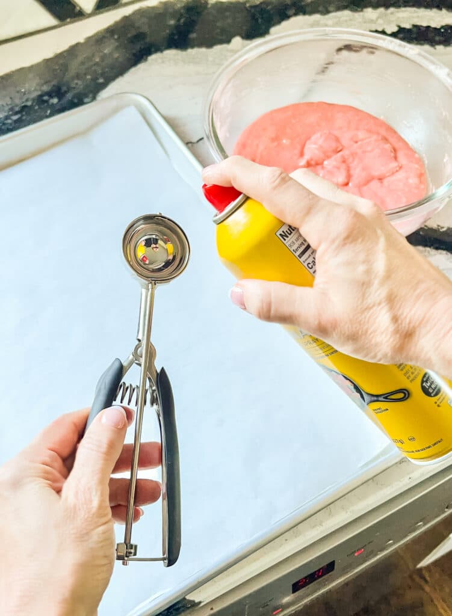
Looking at this photo, what's the depth of the red spray nozzle located at (220, 196)? Report lengths in cm. Just the number.
50.3
Can you tell how far the spot at (86, 339) is from the camera? Report lengths in cm. Just the number.
66.2
Let me know the depth of the spot at (50, 512). Report lengths in cm. Just the number.
49.0
The spot at (349, 451) and the spot at (111, 207): which of them is farther from the lens?
spot at (111, 207)
Can you measure the spot at (86, 339) to the red spray nozzle located at (220, 196)? Report lengths in cm. Just the number.
21.4
Please give distance of the spot at (349, 451) from the spot at (111, 207). Report lengths in cm. Just the number.
30.2
